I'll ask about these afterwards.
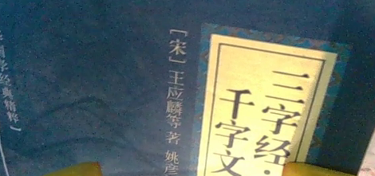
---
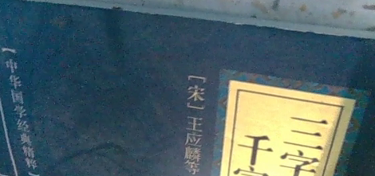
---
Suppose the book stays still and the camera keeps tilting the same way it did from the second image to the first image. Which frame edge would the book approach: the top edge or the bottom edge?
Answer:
the top edge
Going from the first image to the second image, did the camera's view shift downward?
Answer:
no
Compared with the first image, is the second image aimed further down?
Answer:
no
